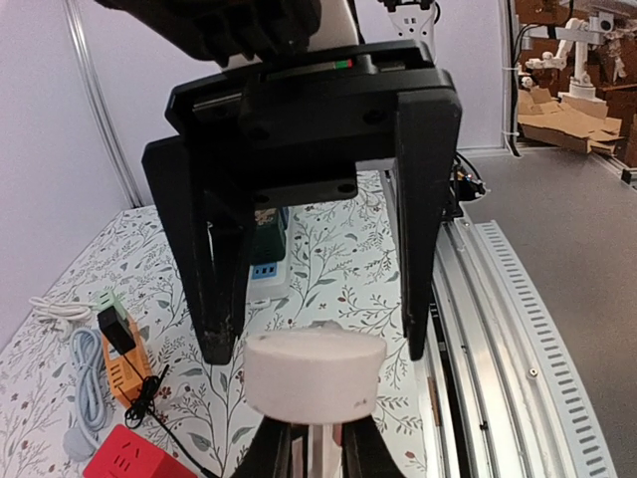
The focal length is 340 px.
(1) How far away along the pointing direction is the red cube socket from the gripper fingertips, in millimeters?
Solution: ~40 millimetres.
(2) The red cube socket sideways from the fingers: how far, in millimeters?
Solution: Left 141 millimetres.
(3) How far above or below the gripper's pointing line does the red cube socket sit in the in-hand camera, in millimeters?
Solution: Down 142 millimetres.
